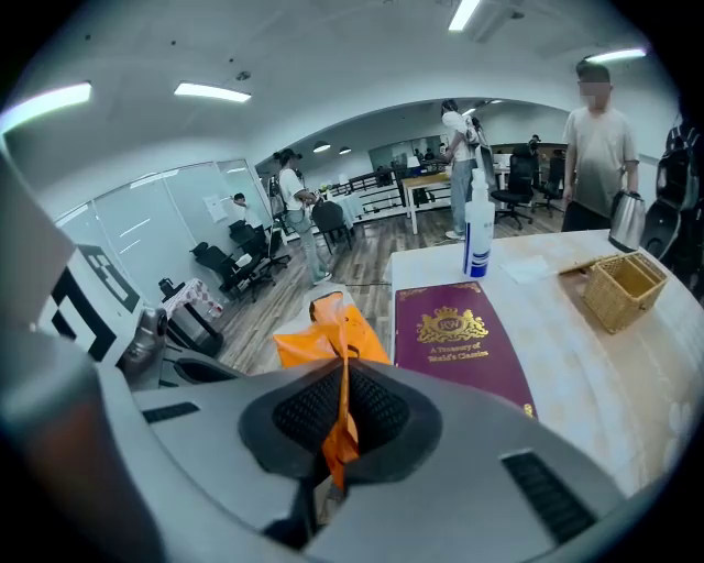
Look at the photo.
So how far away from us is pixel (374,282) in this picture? 173.2 centimeters
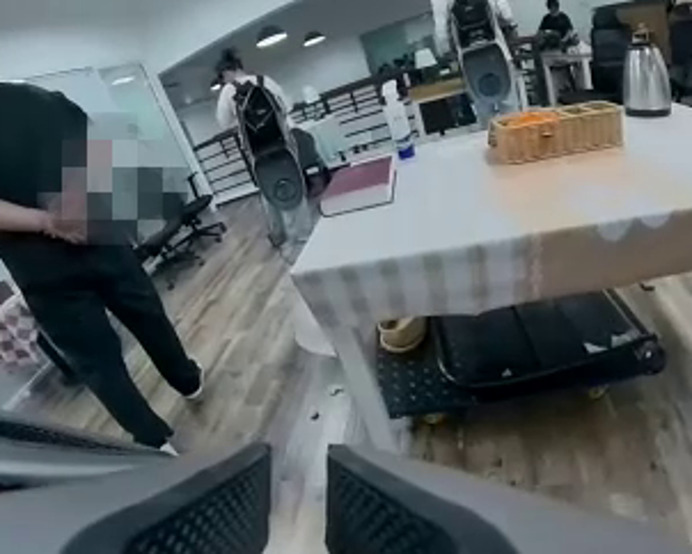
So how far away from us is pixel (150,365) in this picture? 186.3 centimeters
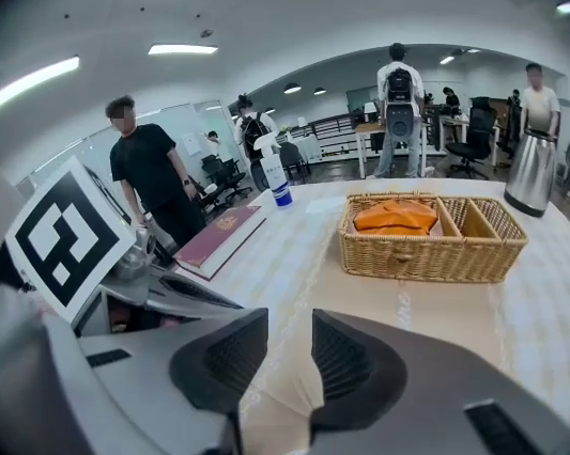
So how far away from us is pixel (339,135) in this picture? 320.5 centimeters
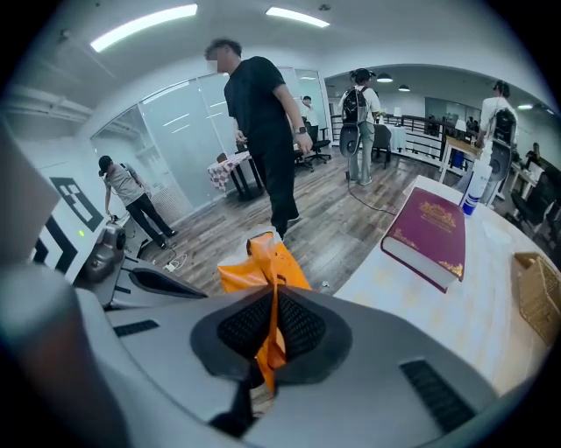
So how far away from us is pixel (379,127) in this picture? 151.8 centimeters
